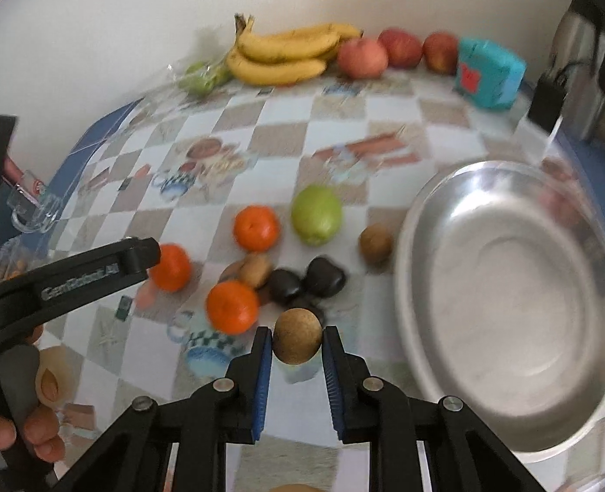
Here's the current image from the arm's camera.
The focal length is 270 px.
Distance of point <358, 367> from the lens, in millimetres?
about 87 mm

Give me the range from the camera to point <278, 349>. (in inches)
about 4.4 in

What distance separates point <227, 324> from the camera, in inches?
about 6.5 in

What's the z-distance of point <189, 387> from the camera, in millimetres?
about 169 mm

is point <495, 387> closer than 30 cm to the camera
yes

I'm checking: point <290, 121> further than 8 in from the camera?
yes

